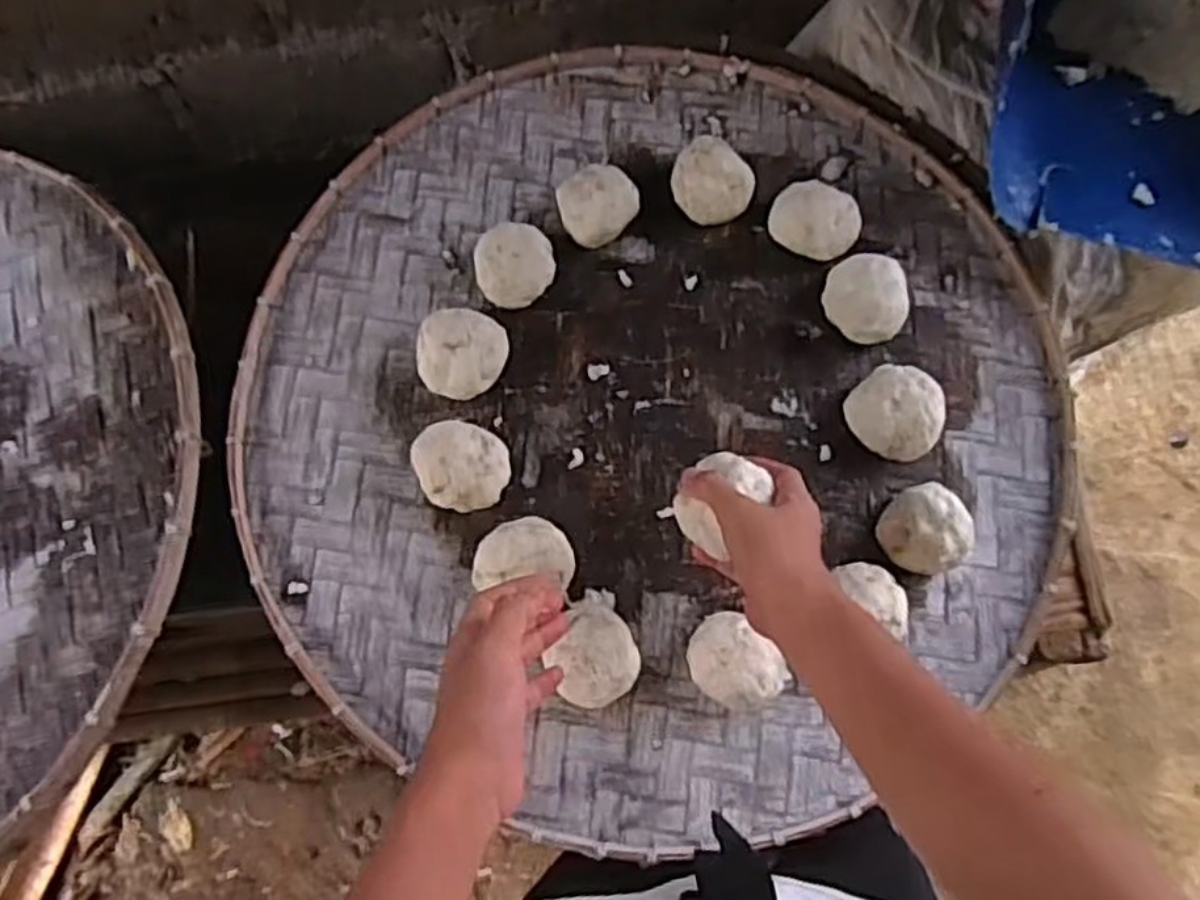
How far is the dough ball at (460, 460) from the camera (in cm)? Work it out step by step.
Opposite edges: (411, 466), (511, 467)
Actual span ≈ 8.5 cm
Span in the image = √((511 - 411)² + (467 - 466)²) = 100 px
Focal length ≈ 890 px
Depth = focal length × actual span / span in the image = 890 × 8.5 / 100 = 75.7 cm
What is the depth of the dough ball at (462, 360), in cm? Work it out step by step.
Opposite edges: (415, 354), (509, 354)
Actual span ≈ 8.3 cm
Span in the image = 509 - 415 = 94 px
Depth = focal length × actual span / span in the image = 890 × 8.3 / 94 = 78.6 cm
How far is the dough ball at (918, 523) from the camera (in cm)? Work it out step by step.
Opposite edges: (874, 528), (975, 529)
Actual span ≈ 8.4 cm
Span in the image = √((975 - 874)² + (529 - 528)²) = 101 px
Depth = focal length × actual span / span in the image = 890 × 8.4 / 101 = 74.0 cm
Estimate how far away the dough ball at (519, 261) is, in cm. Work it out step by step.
Opposite edges: (512, 222), (512, 310)
Actual span ≈ 8.1 cm
Span in the image = 310 - 222 = 88 px
Depth = focal length × actual span / span in the image = 890 × 8.1 / 88 = 81.9 cm
